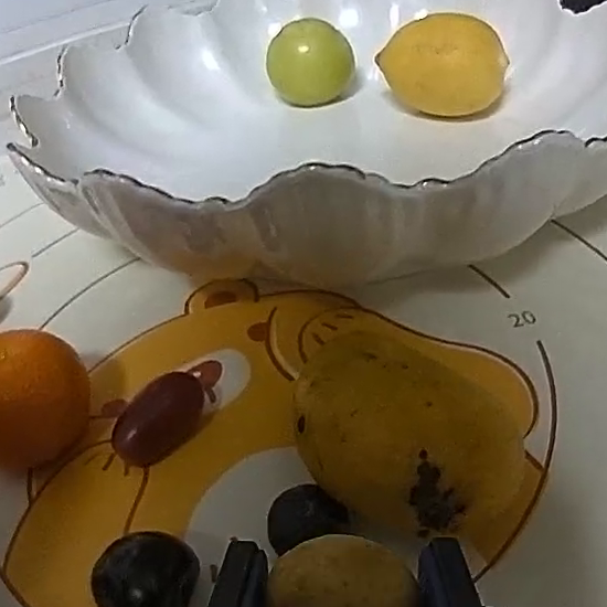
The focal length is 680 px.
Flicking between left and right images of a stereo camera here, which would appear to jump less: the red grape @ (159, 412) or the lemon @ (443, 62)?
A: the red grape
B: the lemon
B: the lemon
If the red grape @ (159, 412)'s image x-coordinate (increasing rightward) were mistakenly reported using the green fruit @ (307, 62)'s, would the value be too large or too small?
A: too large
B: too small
A: too large
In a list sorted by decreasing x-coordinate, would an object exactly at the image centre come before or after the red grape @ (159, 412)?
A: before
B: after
A: before
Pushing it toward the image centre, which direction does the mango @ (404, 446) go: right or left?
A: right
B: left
B: left
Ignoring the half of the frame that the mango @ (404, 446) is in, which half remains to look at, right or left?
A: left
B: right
A: left
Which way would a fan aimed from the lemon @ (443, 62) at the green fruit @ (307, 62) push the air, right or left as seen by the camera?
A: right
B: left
B: left
